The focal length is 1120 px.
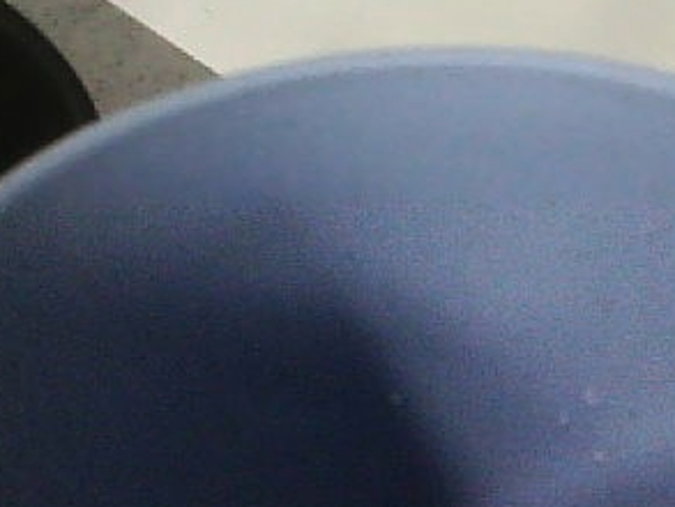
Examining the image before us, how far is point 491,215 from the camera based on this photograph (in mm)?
115

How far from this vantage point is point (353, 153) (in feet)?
0.362

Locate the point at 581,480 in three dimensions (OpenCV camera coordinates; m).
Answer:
(0.028, 0.026, 0.126)

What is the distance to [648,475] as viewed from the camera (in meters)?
0.121

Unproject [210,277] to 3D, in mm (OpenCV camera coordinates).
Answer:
(-12, 2, 109)

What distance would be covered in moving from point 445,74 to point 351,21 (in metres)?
0.358

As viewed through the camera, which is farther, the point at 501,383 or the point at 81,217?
the point at 501,383

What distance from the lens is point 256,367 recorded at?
0.116 meters

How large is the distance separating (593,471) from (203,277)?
5.0cm

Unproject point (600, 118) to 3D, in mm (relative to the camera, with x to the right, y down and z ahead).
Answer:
(26, -13, 110)

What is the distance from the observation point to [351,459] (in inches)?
5.02

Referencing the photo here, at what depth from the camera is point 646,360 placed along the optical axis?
0.384 ft

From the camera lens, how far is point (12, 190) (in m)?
0.099

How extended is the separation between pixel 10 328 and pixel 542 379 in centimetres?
5.6

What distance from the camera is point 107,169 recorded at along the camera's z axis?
4.03 inches

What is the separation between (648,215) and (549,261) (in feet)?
0.037

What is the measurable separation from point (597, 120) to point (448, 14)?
33.0 centimetres

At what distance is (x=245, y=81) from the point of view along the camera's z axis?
0.106 metres

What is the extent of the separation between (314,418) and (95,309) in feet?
0.099
